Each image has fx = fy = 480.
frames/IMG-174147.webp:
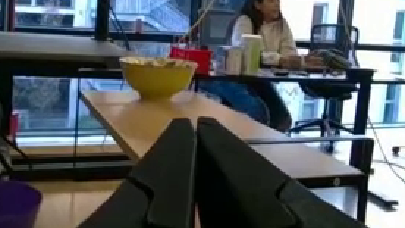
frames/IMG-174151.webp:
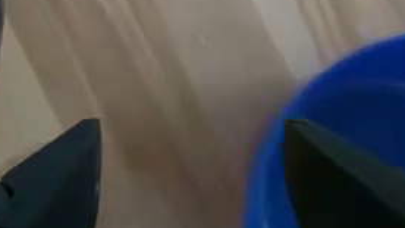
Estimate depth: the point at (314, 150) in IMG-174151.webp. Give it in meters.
0.09
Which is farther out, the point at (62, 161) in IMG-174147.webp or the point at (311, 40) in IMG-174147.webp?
point at (311, 40) in IMG-174147.webp
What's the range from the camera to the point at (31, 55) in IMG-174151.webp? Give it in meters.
0.18
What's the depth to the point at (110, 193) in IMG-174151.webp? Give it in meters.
0.18
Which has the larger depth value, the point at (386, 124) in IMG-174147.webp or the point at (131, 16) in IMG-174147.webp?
point at (386, 124) in IMG-174147.webp
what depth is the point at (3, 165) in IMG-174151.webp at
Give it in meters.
0.18
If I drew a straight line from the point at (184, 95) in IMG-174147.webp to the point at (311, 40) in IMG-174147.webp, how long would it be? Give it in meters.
3.30
